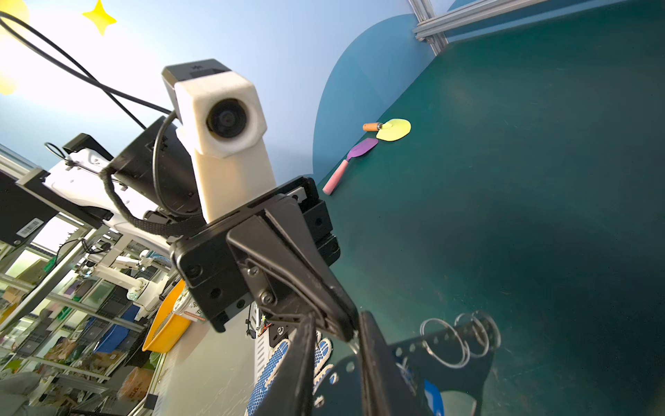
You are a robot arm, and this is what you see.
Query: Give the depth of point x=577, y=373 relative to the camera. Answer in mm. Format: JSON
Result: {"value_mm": 190}
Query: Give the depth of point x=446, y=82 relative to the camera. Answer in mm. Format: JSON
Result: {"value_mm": 593}
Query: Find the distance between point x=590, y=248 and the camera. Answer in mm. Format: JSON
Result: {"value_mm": 228}
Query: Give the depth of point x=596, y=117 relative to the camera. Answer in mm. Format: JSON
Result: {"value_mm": 298}
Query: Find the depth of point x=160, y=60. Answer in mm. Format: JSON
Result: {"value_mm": 573}
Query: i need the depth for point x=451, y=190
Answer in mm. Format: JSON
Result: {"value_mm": 383}
